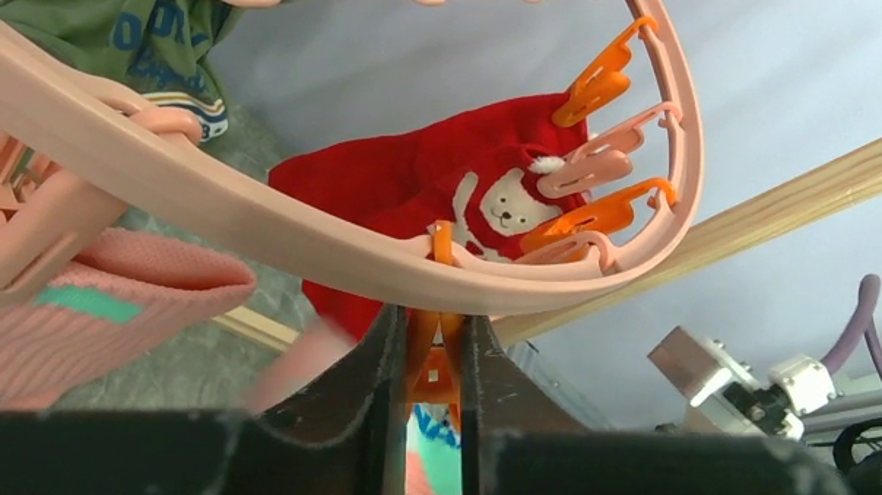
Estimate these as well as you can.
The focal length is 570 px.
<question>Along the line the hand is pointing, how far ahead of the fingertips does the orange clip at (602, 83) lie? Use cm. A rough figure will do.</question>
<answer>18</answer>
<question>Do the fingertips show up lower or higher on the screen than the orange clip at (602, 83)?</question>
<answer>lower</answer>
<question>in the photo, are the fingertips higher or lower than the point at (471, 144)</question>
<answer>lower</answer>
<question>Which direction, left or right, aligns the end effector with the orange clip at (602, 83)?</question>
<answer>right</answer>
